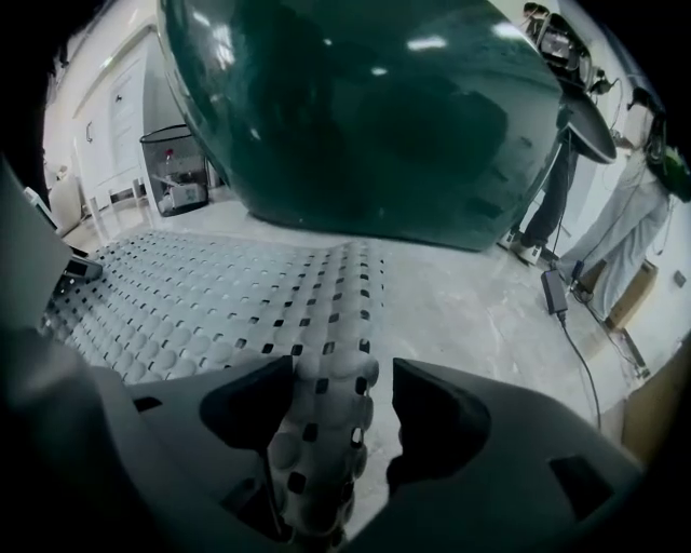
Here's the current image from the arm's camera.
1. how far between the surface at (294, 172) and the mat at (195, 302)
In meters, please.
0.233m
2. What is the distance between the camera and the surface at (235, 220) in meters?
0.355m
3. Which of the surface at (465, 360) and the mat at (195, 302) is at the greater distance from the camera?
The surface at (465, 360)
